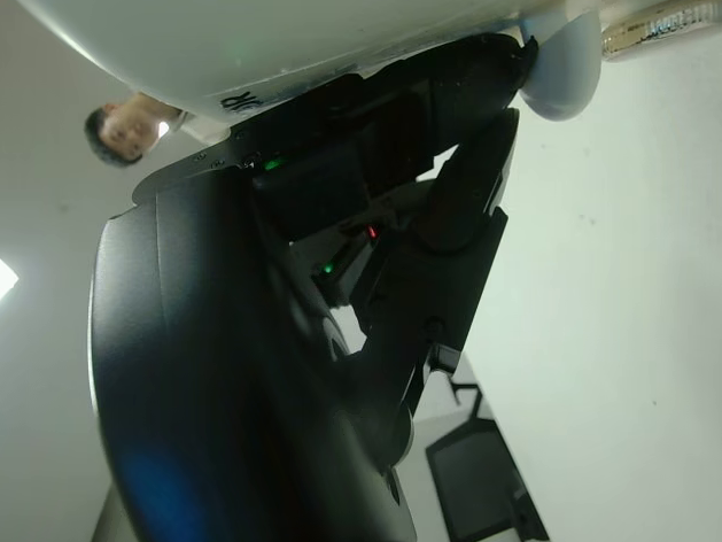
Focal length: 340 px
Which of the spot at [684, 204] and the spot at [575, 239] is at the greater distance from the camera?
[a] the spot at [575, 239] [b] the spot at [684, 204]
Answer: [a]
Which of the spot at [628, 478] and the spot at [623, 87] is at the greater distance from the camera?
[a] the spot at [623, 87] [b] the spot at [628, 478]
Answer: [b]
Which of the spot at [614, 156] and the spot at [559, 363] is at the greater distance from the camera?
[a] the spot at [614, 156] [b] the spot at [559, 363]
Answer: [b]
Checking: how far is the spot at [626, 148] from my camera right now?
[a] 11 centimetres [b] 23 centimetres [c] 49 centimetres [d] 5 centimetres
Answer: [a]
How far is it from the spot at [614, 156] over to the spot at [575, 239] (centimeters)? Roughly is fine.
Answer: 4 centimetres
